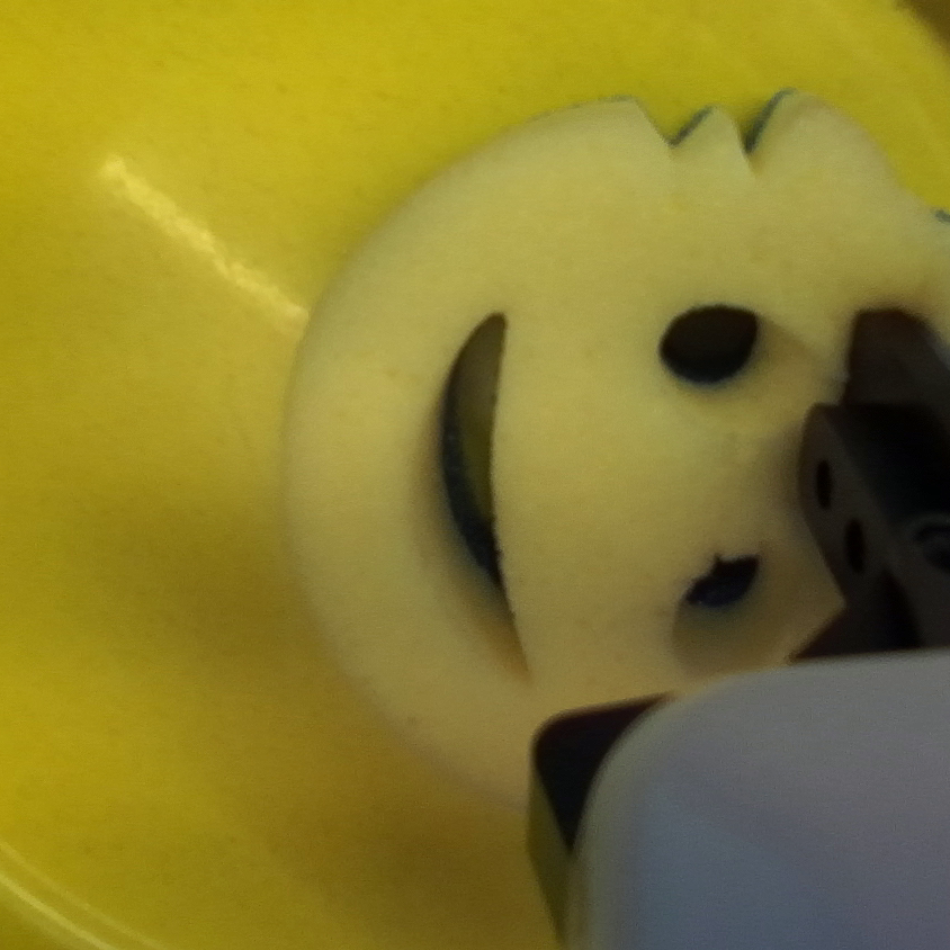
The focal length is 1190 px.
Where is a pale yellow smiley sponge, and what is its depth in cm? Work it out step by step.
Pixel: (599, 287)
Edges: (363, 696), (861, 130)
Size in the image = √((861 - 363)² + (696 - 130)²) = 754 px
Physical size ≈ 10.7 cm
Depth = focal length × physical size / size in the image = 1190 × 10.7 / 754 = 16.9 cm
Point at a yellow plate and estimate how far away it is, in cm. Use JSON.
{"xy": [62, 365], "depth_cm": 20.7}
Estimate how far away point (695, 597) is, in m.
0.172
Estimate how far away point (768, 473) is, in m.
0.162
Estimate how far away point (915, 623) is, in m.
0.103
